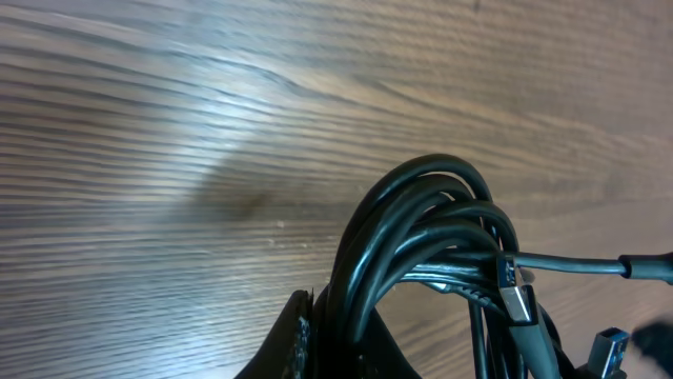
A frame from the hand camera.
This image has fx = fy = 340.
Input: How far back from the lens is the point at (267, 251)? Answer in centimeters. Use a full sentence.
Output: From the lens, the point at (267, 251) is about 18.5 centimeters away.
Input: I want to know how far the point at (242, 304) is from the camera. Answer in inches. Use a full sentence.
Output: The range from the camera to the point at (242, 304) is 7.2 inches.
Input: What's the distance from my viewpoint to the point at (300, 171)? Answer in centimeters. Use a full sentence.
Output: The estimated depth of the point at (300, 171) from the camera is 18.6 centimeters.
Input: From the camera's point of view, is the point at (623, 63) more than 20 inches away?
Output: No.
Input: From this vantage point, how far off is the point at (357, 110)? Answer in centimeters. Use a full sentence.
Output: In camera coordinates, the point at (357, 110) has a depth of 19.7 centimeters.
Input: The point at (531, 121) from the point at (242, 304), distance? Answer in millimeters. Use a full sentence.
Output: In the real scene, the point at (531, 121) and the point at (242, 304) are separated by 259 millimeters, point to point.
